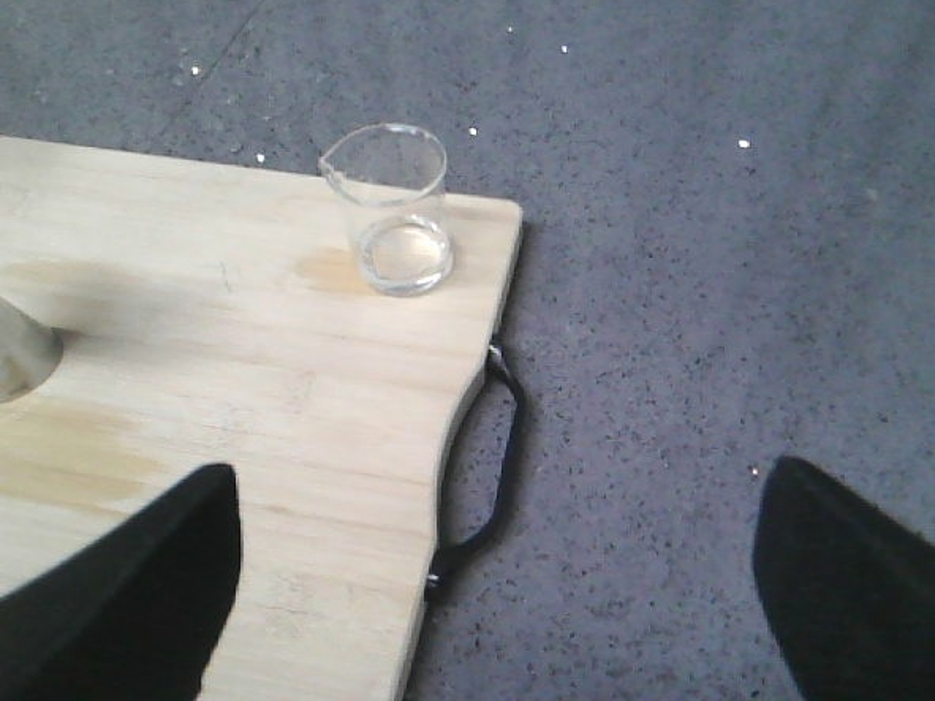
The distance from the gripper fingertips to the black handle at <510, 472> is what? The gap is 18 cm.
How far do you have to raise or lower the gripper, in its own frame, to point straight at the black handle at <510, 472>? Move 9 cm down.
